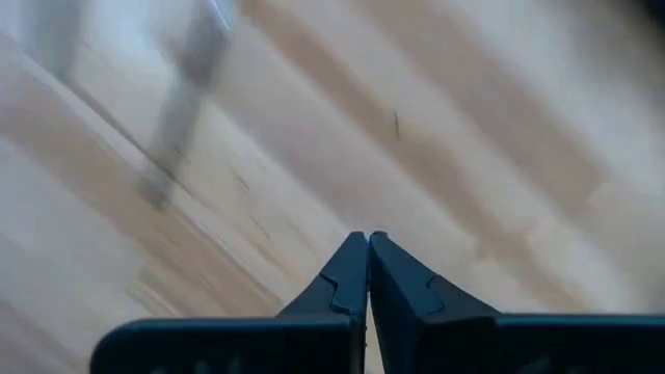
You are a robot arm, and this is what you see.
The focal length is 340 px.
How far does the surface at column 71, row 349 lie from the point of view of this shot? Measure in meters. That's 0.199 m.
From where this photo was taken, how far away is the surface at column 362, row 73? Measure in meters. The depth is 0.175 m.
I want to know how far the surface at column 150, row 121 is from the camera. Measure in meters. The depth is 0.179 m.
Roughly how far is the surface at column 10, row 98 from the surface at column 71, row 349 in the actual scene? Measure in meters. Straight line: 0.147 m.
Give me the range from the camera to the surface at column 486, row 168. Measure in meters. It's about 0.183 m away.
Let me know the depth of the surface at column 253, row 241. Measure in meters. Around 0.189 m.
how far is it the surface at column 362, row 73 to the surface at column 486, row 168
Measure in meters. ~0.085 m
